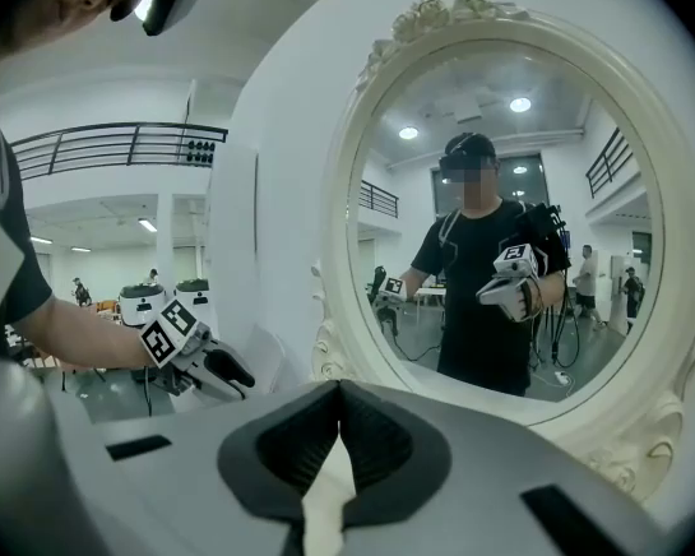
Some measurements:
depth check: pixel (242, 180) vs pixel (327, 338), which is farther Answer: pixel (242, 180)
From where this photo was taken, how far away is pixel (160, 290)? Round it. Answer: 169 centimetres
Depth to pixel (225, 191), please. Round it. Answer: 90 centimetres
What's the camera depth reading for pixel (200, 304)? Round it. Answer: 187 centimetres
